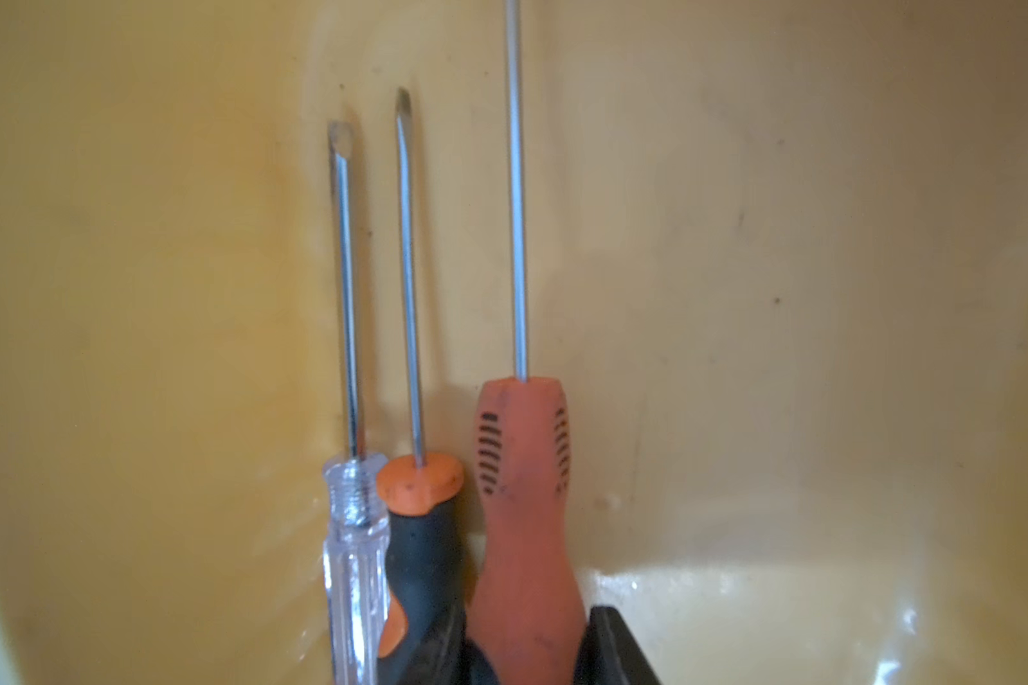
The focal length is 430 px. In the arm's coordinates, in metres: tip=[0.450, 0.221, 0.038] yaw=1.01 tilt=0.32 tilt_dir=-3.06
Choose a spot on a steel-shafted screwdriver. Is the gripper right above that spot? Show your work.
Steel-shafted screwdriver: pixel (524, 500)
Spot straight below the gripper: (531, 632)
Offset right in the image ≈ 0.000 m
Offset up in the image ≈ 0.034 m
Image right, in the arm's axes = (cos(yaw), sin(yaw)) = (cos(1.01), sin(1.01)) = (0.532, 0.847)
Image up, in the arm's axes = (-sin(yaw), cos(yaw)) = (-0.847, 0.532)
Move = offset right × image right + offset up × image up = 0.000 × (0.532, 0.847) + 0.034 × (-0.847, 0.532) = (-0.029, 0.018) m
Goal = tip + move = (0.450, 0.221) + (-0.029, 0.018) = (0.421, 0.239) m
Length of the move = √((-0.029)² + 0.018²) = 0.034 m
Lined up (within 0.02 m)? 0.034 ≥ 0.02, so no
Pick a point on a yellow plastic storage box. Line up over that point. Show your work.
Yellow plastic storage box: pixel (126, 335)
Spot straight below the gripper: (531, 632)
Offset right in the image ≈ -0.060 m
Offset up in the image ≈ 0.063 m
Image right, in the arm's axes = (cos(yaw), sin(yaw)) = (cos(1.01), sin(1.01)) = (0.532, 0.847)
Image up, in the arm's axes = (-sin(yaw), cos(yaw)) = (-0.847, 0.532)
Move = offset right × image right + offset up × image up = -0.060 × (0.532, 0.847) + 0.063 × (-0.847, 0.532) = (-0.085, -0.017) m
Goal = tip + move = (0.450, 0.221) + (-0.085, -0.017) = (0.365, 0.204) m
Length of the move = √((-0.085)² + (-0.017)²) = 0.087 m
Lined up before moving (within 0.02 m)? 0.087 ≥ 0.02, so no
